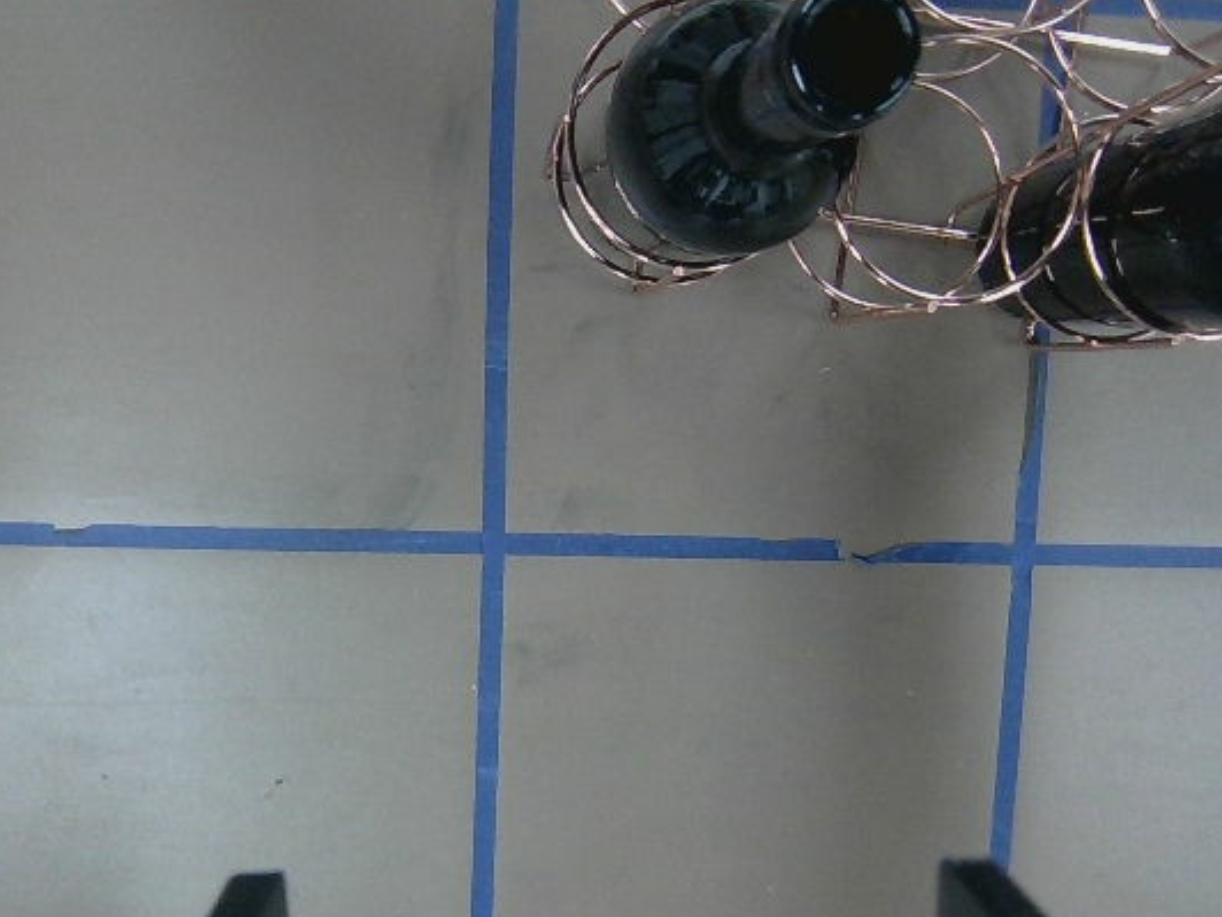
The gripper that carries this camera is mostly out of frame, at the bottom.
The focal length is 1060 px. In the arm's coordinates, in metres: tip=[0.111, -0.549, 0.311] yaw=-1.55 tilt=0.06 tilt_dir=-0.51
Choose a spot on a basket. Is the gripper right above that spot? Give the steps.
Basket: pixel (890, 230)
Where the gripper would land: (535, 599)
Gap right in the picture ≈ 0.154 m
Gap up in the picture ≈ 0.158 m
Picture right, in the arm's axes = (cos(yaw), sin(yaw)) = (cos(-1.55), sin(-1.55)) = (0.021, -1.000)
Picture up, in the arm's axes = (-sin(yaw), cos(yaw)) = (1.000, 0.021)
Move = gap right × picture right + gap up × picture up = 0.154 × (0.021, -1.000) + 0.158 × (1.000, 0.021) = (0.161, -0.151) m
Goal = tip + move = (0.111, -0.549) + (0.161, -0.151) = (0.272, -0.700) m
Distance to move = √(0.161² + (-0.151)²) = 0.221 m
Lined up (within 0.02 m)? 0.221 ≥ 0.02, so no
